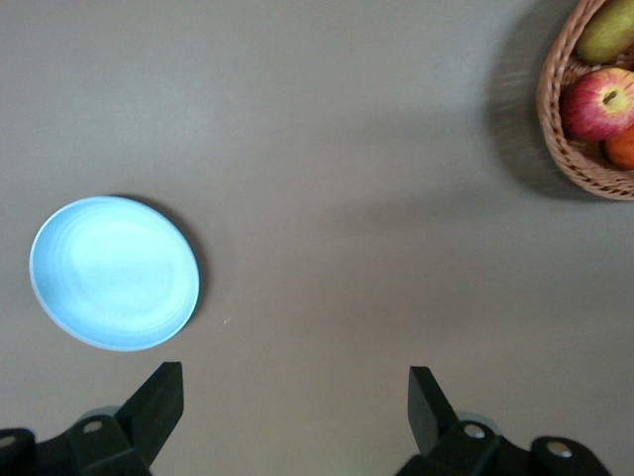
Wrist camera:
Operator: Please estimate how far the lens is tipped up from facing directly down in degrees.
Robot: About 16°
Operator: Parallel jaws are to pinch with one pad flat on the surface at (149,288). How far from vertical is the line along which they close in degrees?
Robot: About 2°
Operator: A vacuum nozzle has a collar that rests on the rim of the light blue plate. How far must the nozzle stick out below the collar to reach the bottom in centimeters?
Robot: About 1.9 cm
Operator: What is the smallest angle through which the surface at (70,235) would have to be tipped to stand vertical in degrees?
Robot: About 70°
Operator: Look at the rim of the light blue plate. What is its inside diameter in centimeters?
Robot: About 18.9 cm
